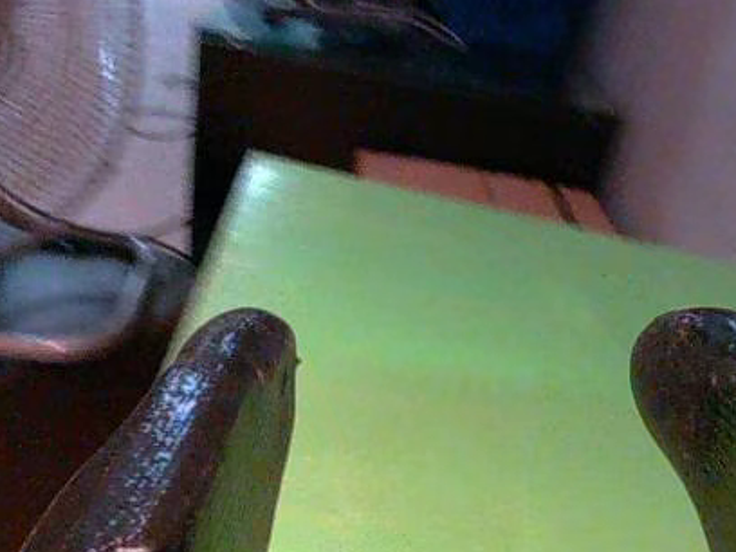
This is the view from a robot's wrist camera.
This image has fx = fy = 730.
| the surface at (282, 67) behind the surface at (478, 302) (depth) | 0.393 m. |
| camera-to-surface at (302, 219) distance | 0.501 m. |
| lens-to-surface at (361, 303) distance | 0.431 m. |
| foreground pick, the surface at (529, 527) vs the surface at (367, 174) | The surface at (529, 527). |
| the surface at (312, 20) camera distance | 0.915 m. |
